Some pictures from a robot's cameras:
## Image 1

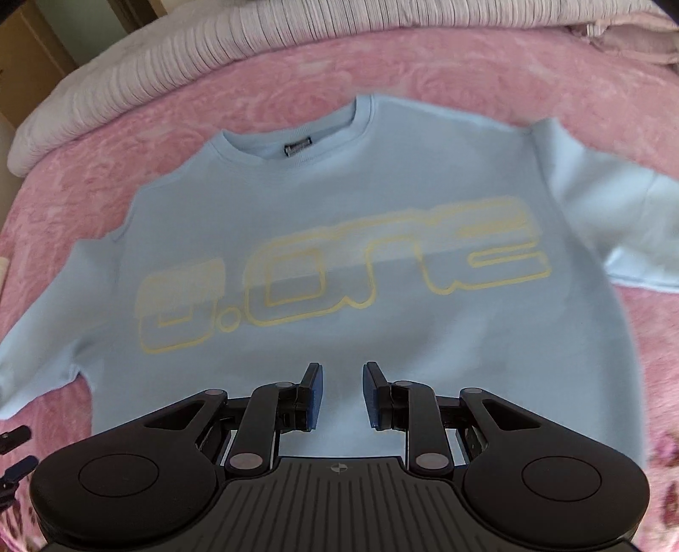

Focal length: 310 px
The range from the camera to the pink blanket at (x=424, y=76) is 328 millimeters.
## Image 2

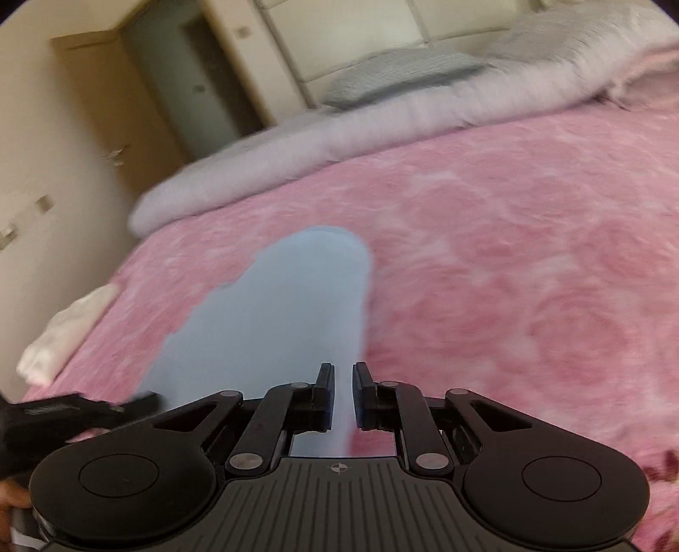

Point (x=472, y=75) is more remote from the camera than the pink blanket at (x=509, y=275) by 297 millimeters.
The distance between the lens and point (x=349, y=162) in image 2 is 668 millimeters.
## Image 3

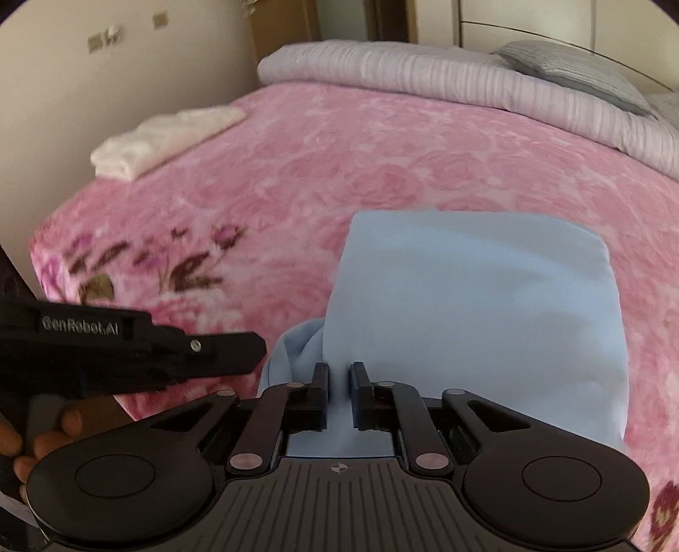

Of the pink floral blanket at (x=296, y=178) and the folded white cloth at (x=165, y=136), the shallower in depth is the pink floral blanket.
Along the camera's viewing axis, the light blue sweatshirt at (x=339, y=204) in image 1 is 266 millimeters out.
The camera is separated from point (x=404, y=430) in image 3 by 70 millimeters.
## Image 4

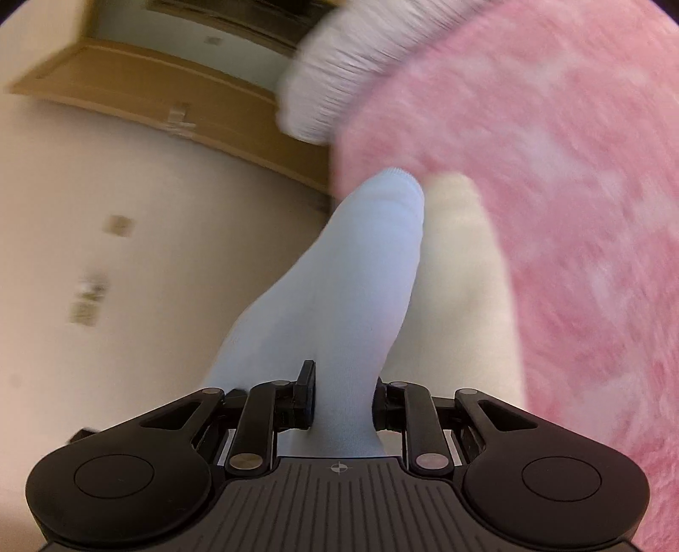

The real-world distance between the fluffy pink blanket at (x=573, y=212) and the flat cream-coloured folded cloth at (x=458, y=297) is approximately 115 millimeters.
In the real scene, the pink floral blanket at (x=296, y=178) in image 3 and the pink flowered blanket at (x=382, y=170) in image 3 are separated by 120 millimeters, point to point.
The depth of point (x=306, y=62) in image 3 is 790 millimeters.
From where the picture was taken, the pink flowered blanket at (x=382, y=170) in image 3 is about 418 millimeters away.
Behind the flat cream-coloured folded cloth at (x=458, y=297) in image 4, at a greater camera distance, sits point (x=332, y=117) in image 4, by 319 millimeters.
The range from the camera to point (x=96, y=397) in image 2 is 366 millimeters.
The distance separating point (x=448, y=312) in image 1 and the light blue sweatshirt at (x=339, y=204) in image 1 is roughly 130 millimeters.
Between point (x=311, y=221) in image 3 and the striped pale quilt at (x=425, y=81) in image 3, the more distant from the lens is the striped pale quilt at (x=425, y=81) in image 3.
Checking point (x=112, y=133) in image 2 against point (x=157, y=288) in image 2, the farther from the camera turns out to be point (x=112, y=133) in image 2.
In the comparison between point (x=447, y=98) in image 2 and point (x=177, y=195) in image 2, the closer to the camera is point (x=447, y=98) in image 2.
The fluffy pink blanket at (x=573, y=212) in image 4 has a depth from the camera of 182 millimeters.
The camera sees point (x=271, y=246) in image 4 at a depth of 1379 millimeters.
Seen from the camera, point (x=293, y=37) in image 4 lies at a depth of 2155 millimeters.
